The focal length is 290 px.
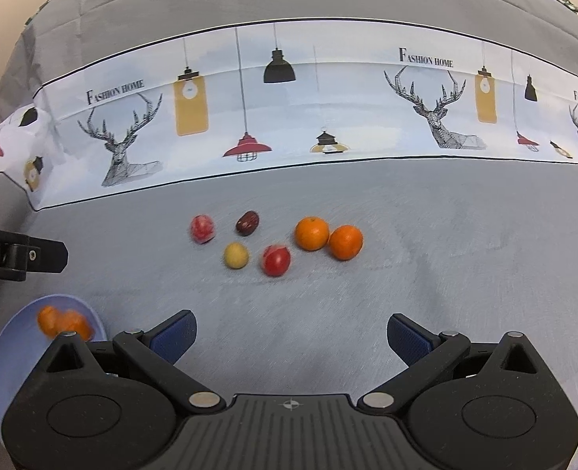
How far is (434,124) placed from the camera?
0.503 metres

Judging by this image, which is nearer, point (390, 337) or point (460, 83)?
point (390, 337)

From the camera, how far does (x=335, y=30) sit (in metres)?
0.444

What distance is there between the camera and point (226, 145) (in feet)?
1.617

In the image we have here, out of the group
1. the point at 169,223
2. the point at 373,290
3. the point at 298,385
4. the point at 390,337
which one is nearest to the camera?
the point at 390,337

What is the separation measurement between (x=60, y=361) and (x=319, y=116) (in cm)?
52.4

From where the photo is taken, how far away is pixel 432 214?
13.74 inches

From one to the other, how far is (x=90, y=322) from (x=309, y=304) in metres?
0.224

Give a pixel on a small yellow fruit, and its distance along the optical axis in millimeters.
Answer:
(236, 255), 306 millimeters

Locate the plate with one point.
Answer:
[3, 348]

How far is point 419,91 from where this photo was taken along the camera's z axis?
49.5cm

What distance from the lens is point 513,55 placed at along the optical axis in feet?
1.453

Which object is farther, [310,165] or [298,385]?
[310,165]

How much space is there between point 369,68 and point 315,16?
141 millimetres

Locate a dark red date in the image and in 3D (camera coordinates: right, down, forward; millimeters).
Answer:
[247,222], at (-48, -15, 341)

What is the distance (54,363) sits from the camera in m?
0.061

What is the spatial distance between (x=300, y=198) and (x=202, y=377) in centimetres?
25.1

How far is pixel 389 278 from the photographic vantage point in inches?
11.26

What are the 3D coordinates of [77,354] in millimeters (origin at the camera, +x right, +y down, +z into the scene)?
(-64, 35, 67)

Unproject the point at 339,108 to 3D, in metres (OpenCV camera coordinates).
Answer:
(0.091, -0.233, 0.503)
